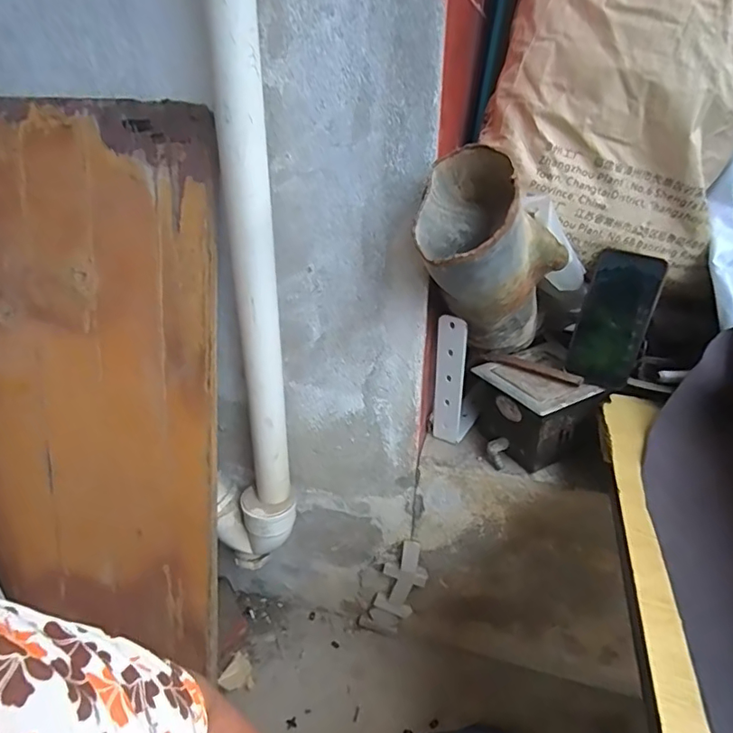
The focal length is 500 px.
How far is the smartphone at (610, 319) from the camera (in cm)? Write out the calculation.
Edge pixels: (635, 253), (594, 385)
Actual span across the view ≈ 17.3 cm
Span in pixels = sqrt((635 - 594)^2 + (385 - 253)^2) = 138 px
Distance from the camera = focal length * actual span / span in pixels = 500 * 17.3 / 138 = 62.7 cm
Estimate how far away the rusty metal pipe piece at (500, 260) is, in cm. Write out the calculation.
Edge pixels: (431, 169), (535, 336)
Actual span across the view ≈ 22.8 cm
Span in pixels = sqrt((535 - 431)^2 + (336 - 169)^2) = 197 px
Distance from the camera = focal length * actual span / span in pixels = 500 * 22.8 / 197 = 57.9 cm
